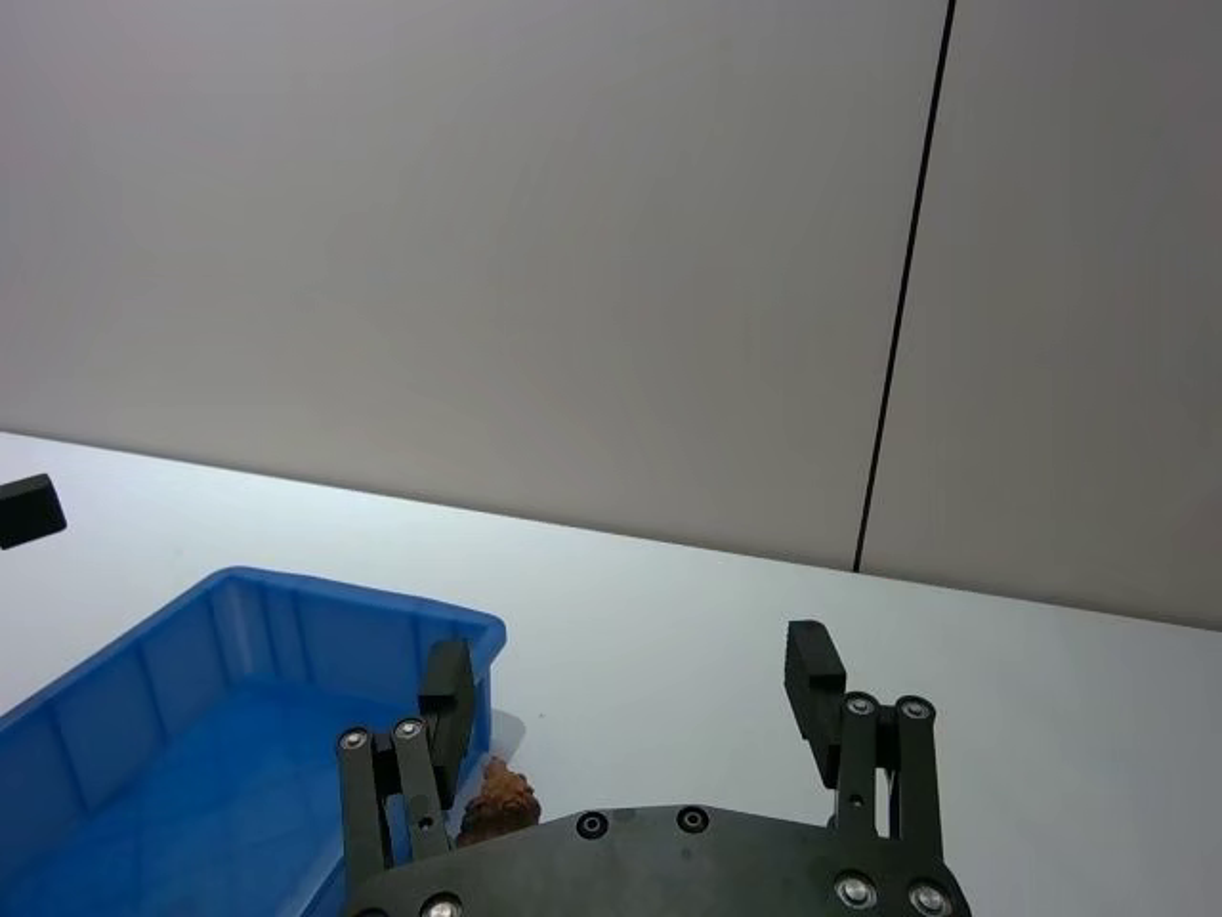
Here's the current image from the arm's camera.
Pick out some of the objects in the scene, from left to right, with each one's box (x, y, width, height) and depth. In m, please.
1. blue plastic bin: [0, 569, 506, 348], 0.378 m
2. brown lumpy object: [456, 757, 84, 91], 0.288 m

